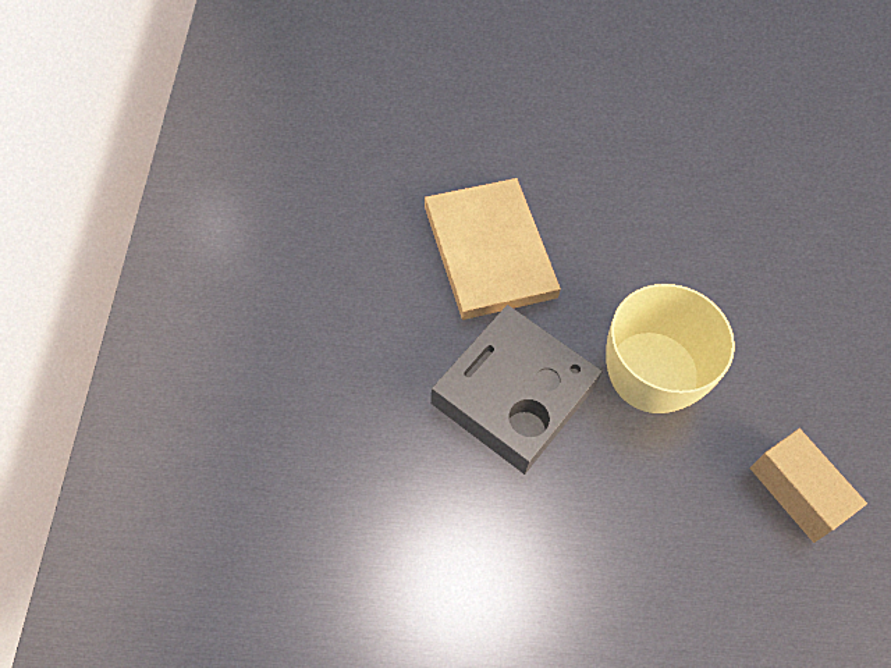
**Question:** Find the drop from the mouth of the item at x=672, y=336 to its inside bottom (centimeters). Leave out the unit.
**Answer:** 7.8

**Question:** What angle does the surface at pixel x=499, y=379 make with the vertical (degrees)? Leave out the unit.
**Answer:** 90

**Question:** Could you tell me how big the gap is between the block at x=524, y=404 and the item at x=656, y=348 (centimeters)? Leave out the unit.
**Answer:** 0.8

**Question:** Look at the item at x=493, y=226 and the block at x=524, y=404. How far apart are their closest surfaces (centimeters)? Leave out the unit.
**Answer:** 1.3

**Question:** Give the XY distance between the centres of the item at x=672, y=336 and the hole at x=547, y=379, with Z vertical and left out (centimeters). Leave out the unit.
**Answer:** 12.2

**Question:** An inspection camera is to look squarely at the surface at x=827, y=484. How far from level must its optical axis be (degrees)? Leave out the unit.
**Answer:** 90

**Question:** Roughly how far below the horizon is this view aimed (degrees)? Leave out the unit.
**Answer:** 62

